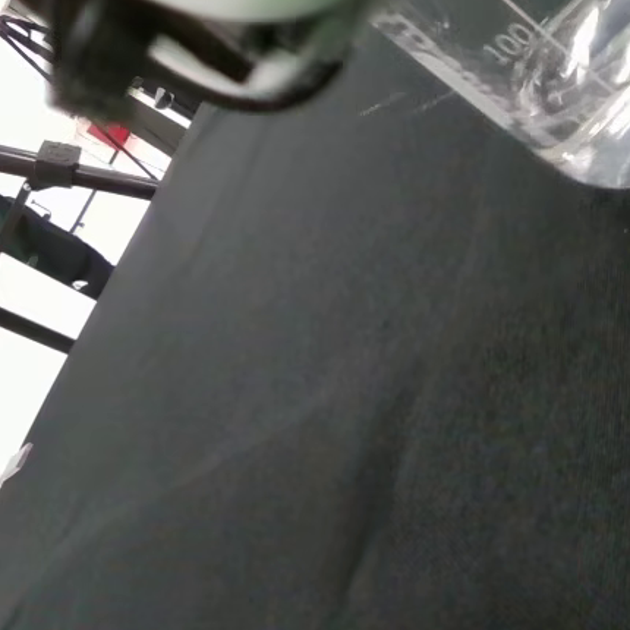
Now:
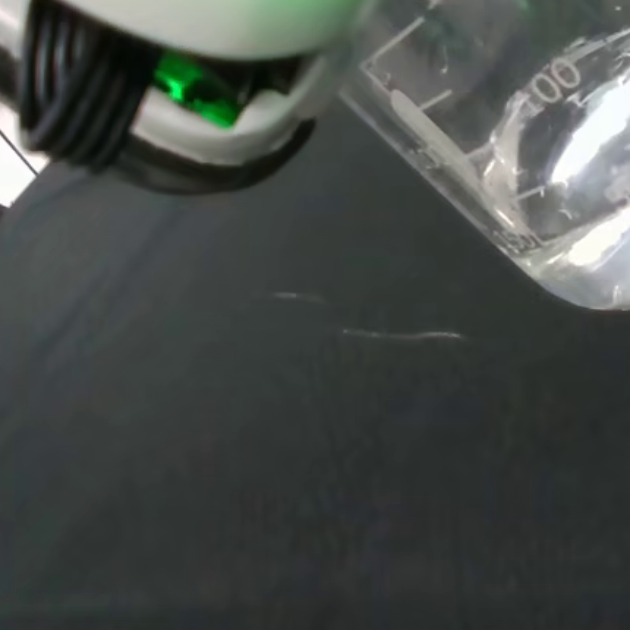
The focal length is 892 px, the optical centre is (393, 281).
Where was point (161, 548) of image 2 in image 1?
[272, 384]
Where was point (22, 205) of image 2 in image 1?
[172, 172]
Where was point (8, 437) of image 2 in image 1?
[158, 353]
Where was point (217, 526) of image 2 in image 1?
[318, 341]
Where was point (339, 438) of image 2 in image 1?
[423, 205]
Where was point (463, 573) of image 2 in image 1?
[561, 263]
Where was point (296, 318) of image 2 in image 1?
[380, 124]
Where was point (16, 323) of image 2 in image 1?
[166, 261]
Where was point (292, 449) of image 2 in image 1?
[381, 238]
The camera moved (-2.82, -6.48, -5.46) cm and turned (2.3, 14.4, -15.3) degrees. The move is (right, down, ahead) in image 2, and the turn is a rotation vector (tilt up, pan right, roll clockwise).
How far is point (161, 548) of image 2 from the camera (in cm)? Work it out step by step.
Same point in image 1: (272, 384)
Lens distortion: small
With the camera's turn undone = (272, 384) rotated by (-2.3, -14.4, 15.3) degrees = (1, 359)
Parallax in y = 359 − 548 = -189 px
Pixels from centre = 359 − 281 = 78 px
Depth = (focal length × move down − pixels from centre × move ahead) ÷ parallax = (892 × (-6.48) − 78 × (-5.46)) ÷ (-189) = (-5780.16 − (-425.88)) ÷ (-189) = -5354.28 ÷ (-189) = 28.3 cm
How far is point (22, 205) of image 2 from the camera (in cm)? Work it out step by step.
Same point in image 1: (172, 172)
Lens distortion: small
With the camera's turn undone = (172, 172) rotated by (-2.3, -14.4, 15.3) degrees = (-46, 108)
Parallax in y = 108 − 205 = -97 px
Pixels from centre = 108 − 281 = -173 px
Depth = (focal length × move down − pixels from centre × move ahead) ÷ parallax = (892 × (-6.48) − (-173) × (-5.46)) ÷ (-97) = (-5780.16 − 944.58) ÷ (-97) = -6724.74 ÷ (-97) = 69.3 cm
